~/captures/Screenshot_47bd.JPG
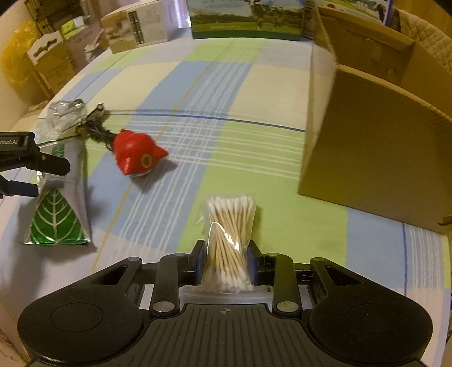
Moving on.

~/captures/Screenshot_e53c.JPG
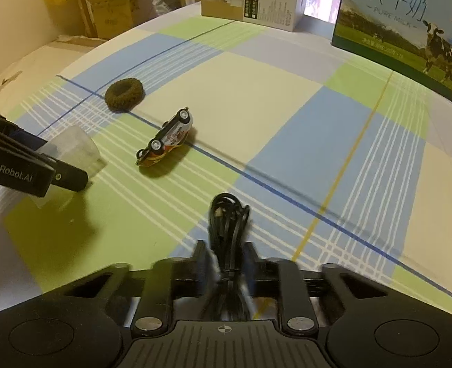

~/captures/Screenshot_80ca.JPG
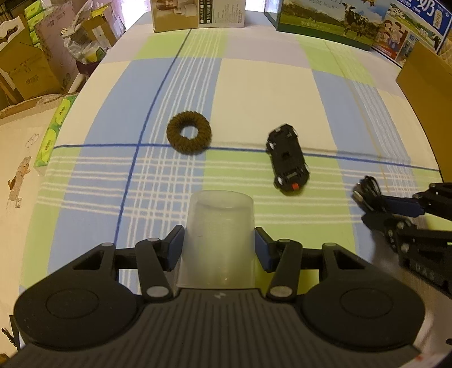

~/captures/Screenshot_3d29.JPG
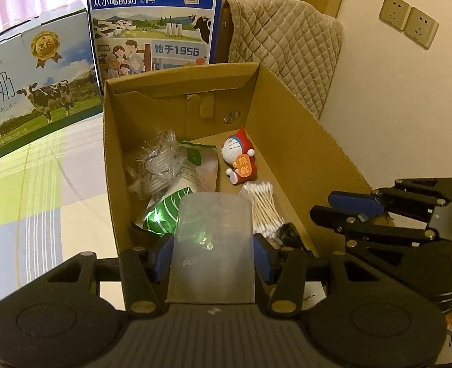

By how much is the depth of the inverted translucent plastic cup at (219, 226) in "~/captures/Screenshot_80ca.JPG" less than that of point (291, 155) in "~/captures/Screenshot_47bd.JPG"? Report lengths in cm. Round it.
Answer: 8 centimeters
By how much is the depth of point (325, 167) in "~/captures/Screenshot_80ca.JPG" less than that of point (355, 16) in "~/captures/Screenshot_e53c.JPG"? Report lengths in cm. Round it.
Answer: 11 centimeters
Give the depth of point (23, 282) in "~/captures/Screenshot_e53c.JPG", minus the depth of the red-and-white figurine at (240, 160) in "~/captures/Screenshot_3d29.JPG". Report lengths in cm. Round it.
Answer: -17 centimeters
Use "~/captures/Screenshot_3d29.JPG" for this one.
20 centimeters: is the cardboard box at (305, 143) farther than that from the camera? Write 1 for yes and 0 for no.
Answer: 1
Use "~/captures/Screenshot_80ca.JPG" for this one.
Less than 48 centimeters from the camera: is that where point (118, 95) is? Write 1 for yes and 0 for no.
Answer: 1
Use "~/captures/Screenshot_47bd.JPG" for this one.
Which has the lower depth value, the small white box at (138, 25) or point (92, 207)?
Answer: point (92, 207)
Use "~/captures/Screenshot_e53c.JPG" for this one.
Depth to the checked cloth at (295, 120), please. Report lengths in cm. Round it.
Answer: 25 centimeters
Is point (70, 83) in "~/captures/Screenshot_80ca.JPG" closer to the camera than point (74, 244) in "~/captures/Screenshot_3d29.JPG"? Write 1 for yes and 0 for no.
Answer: 0
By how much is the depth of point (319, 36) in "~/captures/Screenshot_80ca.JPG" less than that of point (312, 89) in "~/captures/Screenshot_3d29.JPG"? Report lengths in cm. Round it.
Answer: 31 centimeters
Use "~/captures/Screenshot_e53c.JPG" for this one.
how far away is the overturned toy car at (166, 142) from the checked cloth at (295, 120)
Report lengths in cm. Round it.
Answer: 13 centimeters
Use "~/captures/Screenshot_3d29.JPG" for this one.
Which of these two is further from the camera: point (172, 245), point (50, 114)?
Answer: point (50, 114)
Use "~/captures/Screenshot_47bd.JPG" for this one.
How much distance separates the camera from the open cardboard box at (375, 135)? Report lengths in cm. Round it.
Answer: 11 centimeters
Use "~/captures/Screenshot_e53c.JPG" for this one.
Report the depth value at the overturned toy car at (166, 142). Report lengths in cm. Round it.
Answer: 20 centimeters
